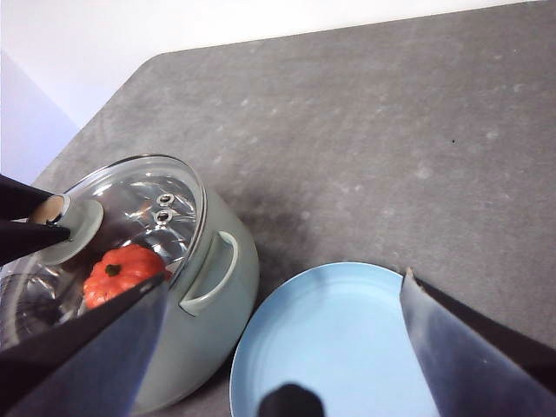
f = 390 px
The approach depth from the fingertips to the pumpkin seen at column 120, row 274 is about 9 inches.
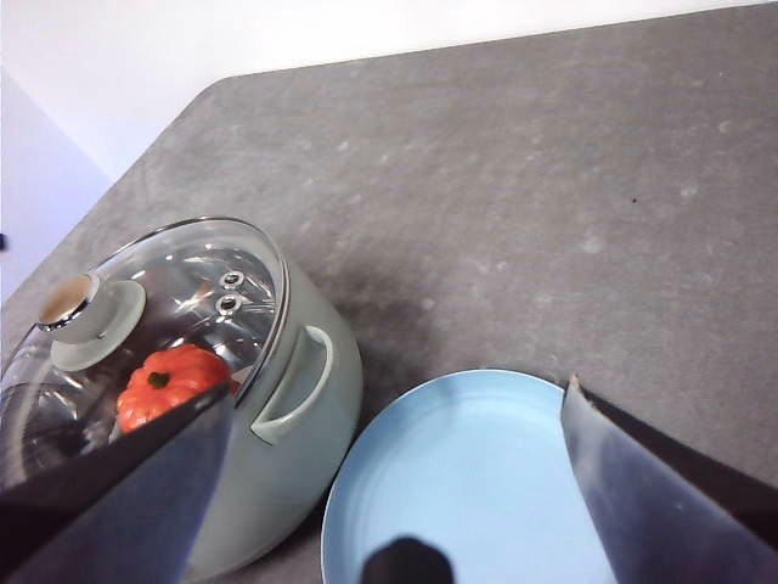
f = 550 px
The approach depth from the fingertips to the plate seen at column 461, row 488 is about 7 inches.
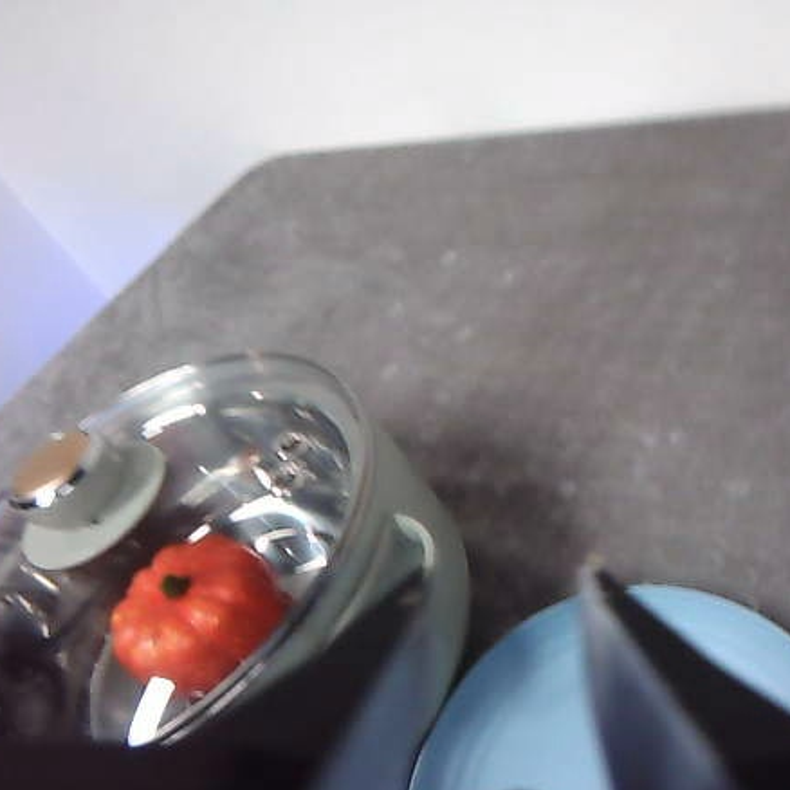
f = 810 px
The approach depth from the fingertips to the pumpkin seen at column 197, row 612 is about 8 inches.
